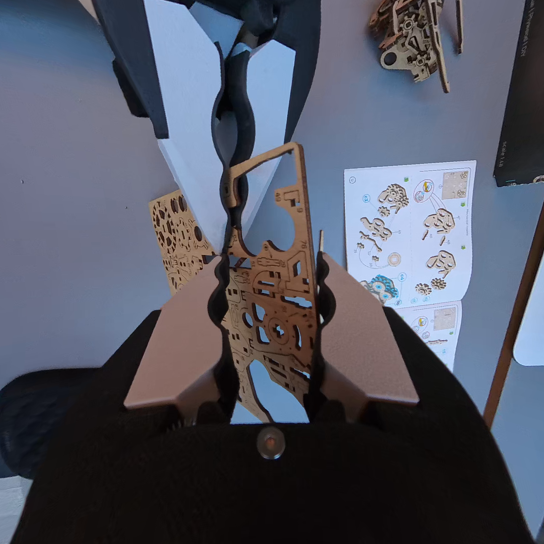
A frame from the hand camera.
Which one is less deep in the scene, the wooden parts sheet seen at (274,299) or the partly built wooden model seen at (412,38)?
The wooden parts sheet is closer to the camera.
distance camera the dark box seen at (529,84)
Roughly 21.4 cm.
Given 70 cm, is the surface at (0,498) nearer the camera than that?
no
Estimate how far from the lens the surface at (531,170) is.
The surface at (531,170) sits about 21.5 cm away.
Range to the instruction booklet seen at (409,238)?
Approximately 25.1 cm.
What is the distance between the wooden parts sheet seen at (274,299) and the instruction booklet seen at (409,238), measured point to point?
Roughly 20.0 cm in a straight line.
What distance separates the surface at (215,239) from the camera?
Roughly 13.2 cm.
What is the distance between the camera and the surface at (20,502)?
I'd estimate 104.3 cm.
